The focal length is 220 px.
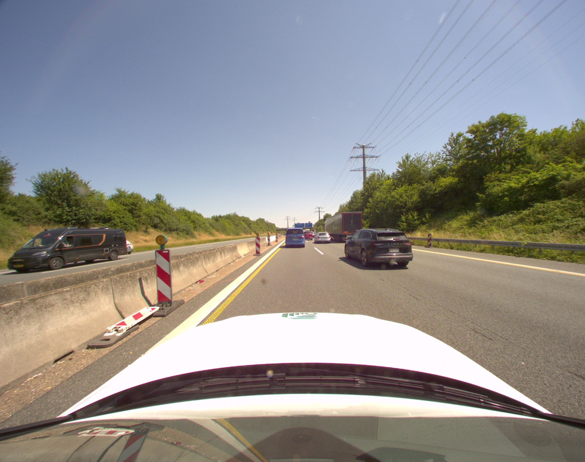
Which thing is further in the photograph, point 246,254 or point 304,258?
point 246,254

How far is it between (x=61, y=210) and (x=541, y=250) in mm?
43656

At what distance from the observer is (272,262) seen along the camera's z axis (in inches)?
426

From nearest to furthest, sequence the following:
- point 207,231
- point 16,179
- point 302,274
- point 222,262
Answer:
point 302,274
point 222,262
point 16,179
point 207,231

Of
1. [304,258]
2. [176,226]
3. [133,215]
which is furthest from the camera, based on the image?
[176,226]

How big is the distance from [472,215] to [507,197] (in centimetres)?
334

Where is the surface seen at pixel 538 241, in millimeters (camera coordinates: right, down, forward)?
(13676, 677, 12370)

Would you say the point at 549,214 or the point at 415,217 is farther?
the point at 415,217

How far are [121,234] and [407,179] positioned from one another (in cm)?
4055

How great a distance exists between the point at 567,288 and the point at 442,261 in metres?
5.00

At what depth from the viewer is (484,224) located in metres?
18.4

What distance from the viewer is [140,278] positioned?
14.6 ft

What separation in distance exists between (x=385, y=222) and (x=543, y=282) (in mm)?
29936

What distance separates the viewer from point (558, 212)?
45.5ft

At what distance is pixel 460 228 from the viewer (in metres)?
20.8

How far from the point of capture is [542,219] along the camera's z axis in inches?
579

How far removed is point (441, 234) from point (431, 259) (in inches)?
575

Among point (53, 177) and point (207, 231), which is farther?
point (207, 231)

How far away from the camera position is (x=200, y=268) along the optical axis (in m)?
7.43

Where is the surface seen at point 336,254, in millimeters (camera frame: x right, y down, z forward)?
(2601, 1592, 14363)

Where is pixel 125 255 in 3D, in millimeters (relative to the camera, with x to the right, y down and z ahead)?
(-14204, 2068, 18182)

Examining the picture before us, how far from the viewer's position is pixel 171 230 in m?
46.5

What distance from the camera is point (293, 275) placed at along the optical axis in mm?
7776
